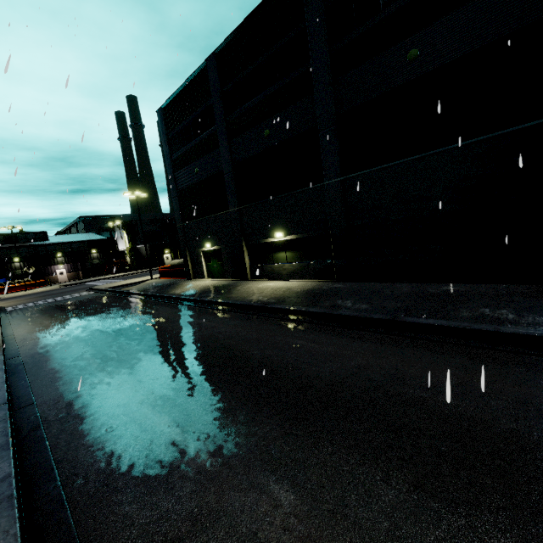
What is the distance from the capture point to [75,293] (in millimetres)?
29625

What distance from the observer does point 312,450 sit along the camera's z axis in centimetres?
360

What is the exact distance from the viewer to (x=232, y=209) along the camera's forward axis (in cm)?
1908

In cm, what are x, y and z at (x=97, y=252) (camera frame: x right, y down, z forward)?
(-3681, -403, 5731)

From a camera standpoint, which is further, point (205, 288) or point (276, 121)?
point (205, 288)

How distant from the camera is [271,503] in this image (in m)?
2.96

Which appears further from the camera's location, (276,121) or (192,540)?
(276,121)

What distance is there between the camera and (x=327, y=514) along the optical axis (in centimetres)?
277

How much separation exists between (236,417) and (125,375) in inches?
150

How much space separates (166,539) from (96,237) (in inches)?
2659

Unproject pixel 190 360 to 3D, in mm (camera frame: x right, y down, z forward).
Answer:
(-2131, 2332, 7141)

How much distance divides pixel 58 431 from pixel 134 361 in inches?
109

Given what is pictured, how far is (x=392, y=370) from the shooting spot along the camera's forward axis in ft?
17.3

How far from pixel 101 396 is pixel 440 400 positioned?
6.55 metres

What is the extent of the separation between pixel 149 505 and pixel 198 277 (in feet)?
71.9

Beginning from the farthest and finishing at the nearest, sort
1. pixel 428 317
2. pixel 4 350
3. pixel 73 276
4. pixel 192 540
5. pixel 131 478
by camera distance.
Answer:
pixel 73 276 → pixel 4 350 → pixel 428 317 → pixel 131 478 → pixel 192 540

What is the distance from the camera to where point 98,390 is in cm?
616

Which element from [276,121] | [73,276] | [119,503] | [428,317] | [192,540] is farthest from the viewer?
[73,276]

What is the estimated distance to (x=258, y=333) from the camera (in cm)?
849

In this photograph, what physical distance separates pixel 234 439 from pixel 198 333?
18.6 feet

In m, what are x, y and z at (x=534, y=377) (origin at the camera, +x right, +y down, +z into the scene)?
(4.31, 1.74, 4.44)

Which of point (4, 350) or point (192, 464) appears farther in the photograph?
point (4, 350)

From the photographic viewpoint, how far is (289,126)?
14.8m
